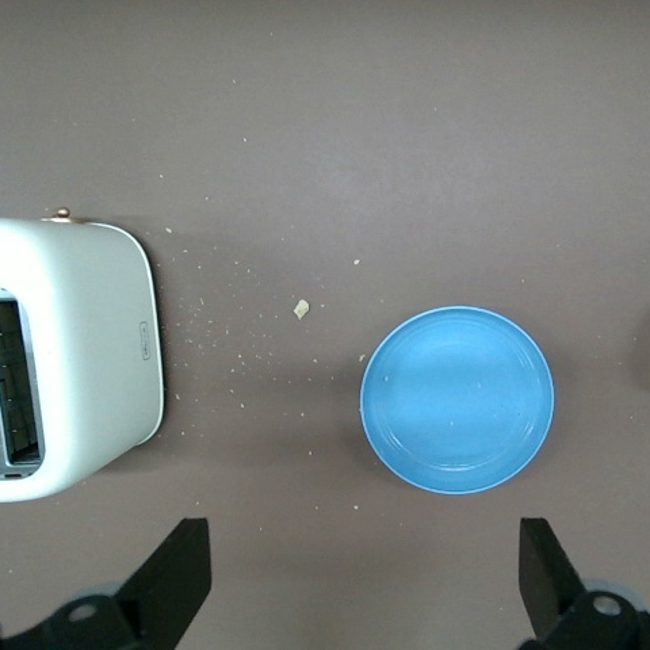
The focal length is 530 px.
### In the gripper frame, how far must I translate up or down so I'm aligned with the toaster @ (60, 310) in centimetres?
5.7 centimetres up.

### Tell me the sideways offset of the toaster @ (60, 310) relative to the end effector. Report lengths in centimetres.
24.8 centimetres to the left.

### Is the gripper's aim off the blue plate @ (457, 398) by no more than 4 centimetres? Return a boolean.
False

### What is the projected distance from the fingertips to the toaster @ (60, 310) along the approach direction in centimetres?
About 23.6 centimetres.

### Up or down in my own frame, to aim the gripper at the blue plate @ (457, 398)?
Down.

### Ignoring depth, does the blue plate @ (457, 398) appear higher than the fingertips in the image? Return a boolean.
True.

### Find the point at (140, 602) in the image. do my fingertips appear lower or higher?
Higher.

